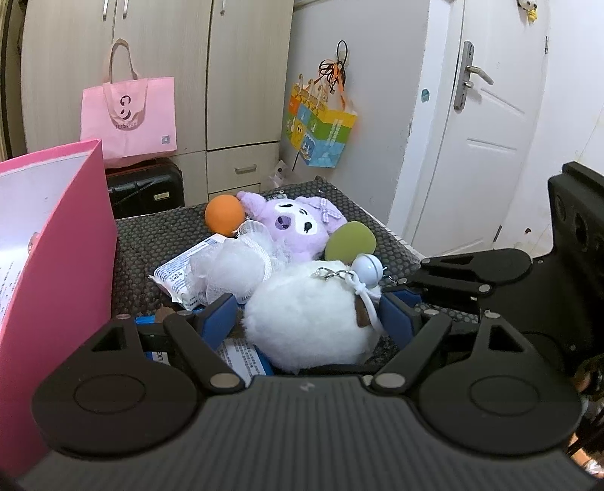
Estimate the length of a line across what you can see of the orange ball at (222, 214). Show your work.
Actual size ≈ 4.0 cm
Endpoints: (210, 231), (236, 198)
Apparent size = sqrt((236 - 210)^2 + (231 - 198)^2) = 42 px
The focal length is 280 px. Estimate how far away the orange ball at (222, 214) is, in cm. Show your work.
Distance from the camera = focal length * actual size / apparent size = 280 * 4.0 / 42 = 26.7 cm
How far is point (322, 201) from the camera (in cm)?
29.8
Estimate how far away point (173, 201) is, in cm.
80.0
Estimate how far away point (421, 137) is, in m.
0.681
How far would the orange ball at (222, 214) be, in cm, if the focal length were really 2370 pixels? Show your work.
Distance from the camera = focal length * actual size / apparent size = 2370 * 4.0 / 42 = 225.7 cm
